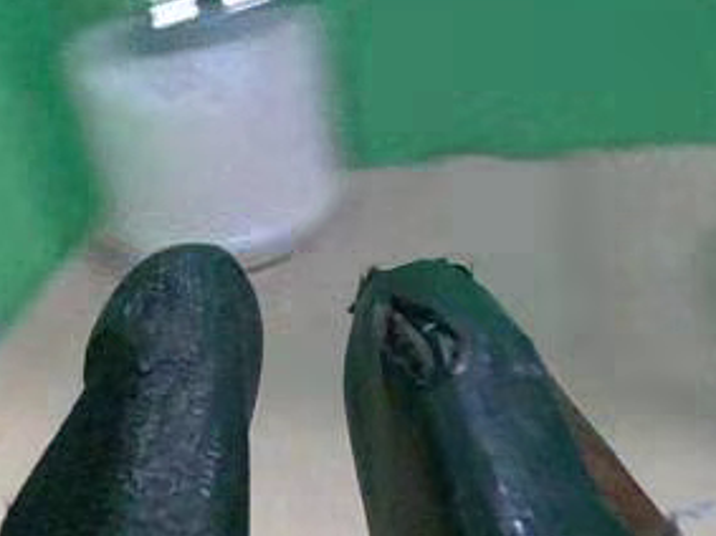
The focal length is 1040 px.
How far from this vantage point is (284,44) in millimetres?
415

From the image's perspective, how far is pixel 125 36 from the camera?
38.6cm

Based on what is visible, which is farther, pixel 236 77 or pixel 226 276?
pixel 236 77

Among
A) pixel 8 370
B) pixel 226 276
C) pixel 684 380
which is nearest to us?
pixel 226 276

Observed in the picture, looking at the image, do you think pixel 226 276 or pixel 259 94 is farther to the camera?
pixel 259 94

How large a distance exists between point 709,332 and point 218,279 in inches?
12.34

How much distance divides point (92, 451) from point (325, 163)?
15.56 inches

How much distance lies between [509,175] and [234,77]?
14.5 cm

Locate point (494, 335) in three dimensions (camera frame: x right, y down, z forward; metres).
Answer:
(0.010, 0.005, 0.079)

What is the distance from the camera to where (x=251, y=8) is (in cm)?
39.9

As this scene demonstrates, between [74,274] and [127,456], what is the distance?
1.296 feet

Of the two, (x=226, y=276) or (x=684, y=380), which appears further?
(x=684, y=380)

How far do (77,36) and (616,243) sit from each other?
0.228 metres

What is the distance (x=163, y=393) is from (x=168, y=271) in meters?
0.017

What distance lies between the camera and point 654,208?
44.2 cm

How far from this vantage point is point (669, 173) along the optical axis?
465mm

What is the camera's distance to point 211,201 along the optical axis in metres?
0.420

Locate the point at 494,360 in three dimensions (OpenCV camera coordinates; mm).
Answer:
(9, 7, 76)

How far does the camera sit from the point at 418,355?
0.258 ft

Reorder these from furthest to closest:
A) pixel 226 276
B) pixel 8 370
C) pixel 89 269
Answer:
pixel 89 269
pixel 8 370
pixel 226 276

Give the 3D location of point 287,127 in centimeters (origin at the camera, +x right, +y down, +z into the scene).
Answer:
(-3.0, -5.8, 42.7)

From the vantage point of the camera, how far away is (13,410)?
1.215ft

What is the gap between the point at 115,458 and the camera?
6.6cm
